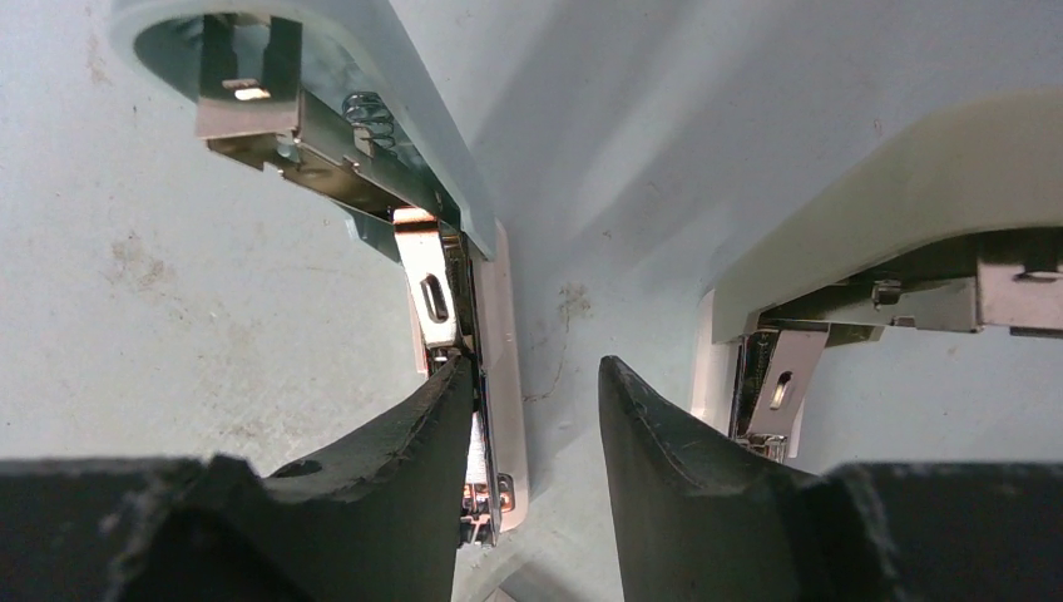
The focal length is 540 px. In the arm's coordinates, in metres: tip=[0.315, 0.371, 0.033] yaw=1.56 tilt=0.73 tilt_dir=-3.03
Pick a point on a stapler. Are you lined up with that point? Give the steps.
Stapler: at (300, 74)
Going straight down, the gripper lands at: (542, 344)
Gap right in the picture: about -0.016 m
Gap up in the picture: about 0.058 m
Picture right, in the arm's axes = (cos(yaw), sin(yaw)) = (cos(1.56), sin(1.56)) = (0.011, 1.000)
Picture up, in the arm's axes = (-sin(yaw), cos(yaw)) = (-1.000, 0.011)
Move = gap right * picture right + gap up * picture up = -0.016 * (0.011, 1.000) + 0.058 * (-1.000, 0.011) = (-0.058, -0.015) m
New position = tip + move = (0.315, 0.371) + (-0.058, -0.015) = (0.257, 0.356) m
Distance to move = sqrt((-0.058)^2 + (-0.015)^2) = 0.060 m
Lined up (within 0.02 m)? 0.060 >= 0.02, so no
